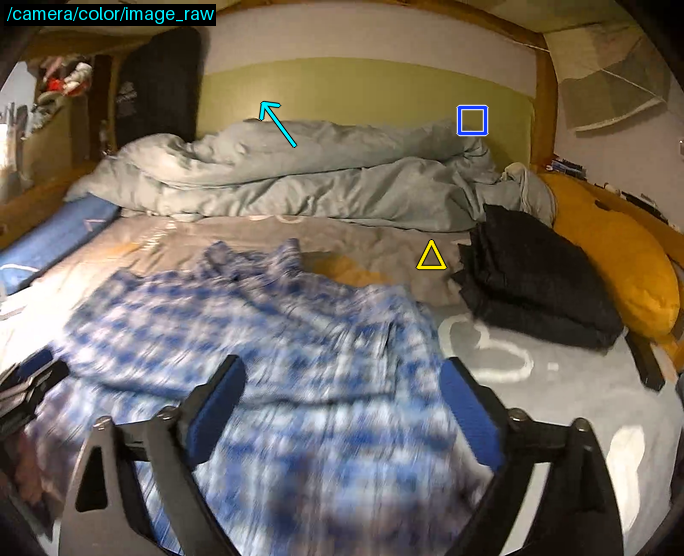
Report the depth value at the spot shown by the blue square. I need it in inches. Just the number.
32.2

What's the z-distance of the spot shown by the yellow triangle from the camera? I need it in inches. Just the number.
20.5

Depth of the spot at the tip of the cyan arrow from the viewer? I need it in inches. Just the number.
32.7

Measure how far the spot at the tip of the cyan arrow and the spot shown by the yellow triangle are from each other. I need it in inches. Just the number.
34.6

